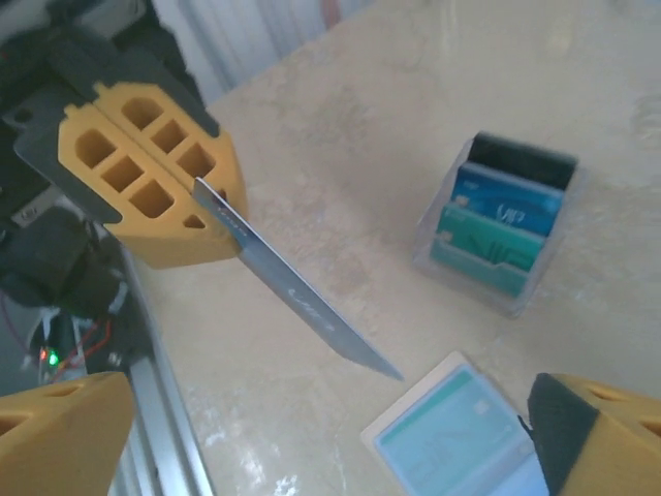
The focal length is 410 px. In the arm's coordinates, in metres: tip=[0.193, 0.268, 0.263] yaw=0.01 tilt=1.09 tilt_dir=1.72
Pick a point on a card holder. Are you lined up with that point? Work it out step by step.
Card holder: pixel (463, 439)
Going straight down, the gripper lands at: (418, 484)
Gap right in the picture ≈ 0.035 m
Gap up in the picture ≈ 0.029 m
Picture right, in the arm's axes = (cos(yaw), sin(yaw)) = (cos(0.01), sin(0.01)) = (1.000, 0.010)
Picture up, in the arm's axes = (-sin(yaw), cos(yaw)) = (-0.010, 1.000)
Move = gap right × picture right + gap up × picture up = 0.035 × (1.000, 0.010) + 0.029 × (-0.010, 1.000) = (0.035, 0.029) m
Goal = tip + move = (0.193, 0.268) + (0.035, 0.029) = (0.228, 0.297) m
Distance to move = √(0.035² + 0.029²) = 0.045 m
Lined up (within 0.02 m)? 0.045 ≥ 0.02, so no
